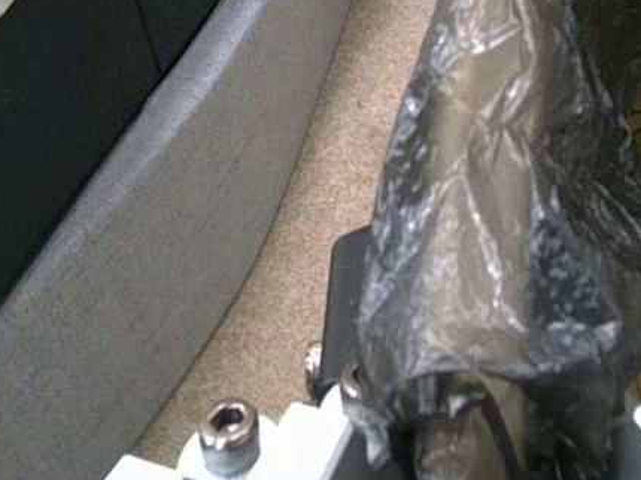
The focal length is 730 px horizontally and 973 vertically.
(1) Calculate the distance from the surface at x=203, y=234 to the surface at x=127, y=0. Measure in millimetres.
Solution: 165 millimetres.
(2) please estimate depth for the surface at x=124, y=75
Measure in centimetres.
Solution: 54 centimetres.
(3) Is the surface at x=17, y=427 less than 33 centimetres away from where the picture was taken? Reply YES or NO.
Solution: NO.
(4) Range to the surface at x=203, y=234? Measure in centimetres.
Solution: 63 centimetres.
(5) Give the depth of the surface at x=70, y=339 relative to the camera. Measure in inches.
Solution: 20 inches.
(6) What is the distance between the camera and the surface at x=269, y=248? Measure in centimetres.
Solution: 75 centimetres.
